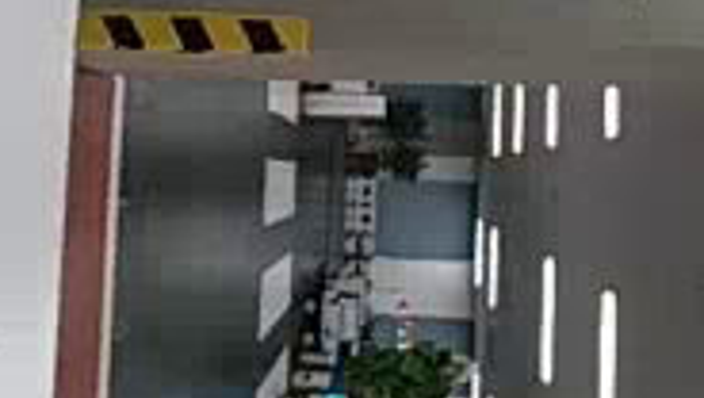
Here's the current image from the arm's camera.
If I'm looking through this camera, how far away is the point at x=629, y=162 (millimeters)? 6103 mm
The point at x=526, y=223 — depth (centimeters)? 997.6 cm
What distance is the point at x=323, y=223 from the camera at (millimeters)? 10959 mm
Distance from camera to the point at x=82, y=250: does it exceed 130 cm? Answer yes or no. yes
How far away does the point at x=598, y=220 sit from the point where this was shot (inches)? 276.6 in
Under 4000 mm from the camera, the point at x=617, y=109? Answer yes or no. no
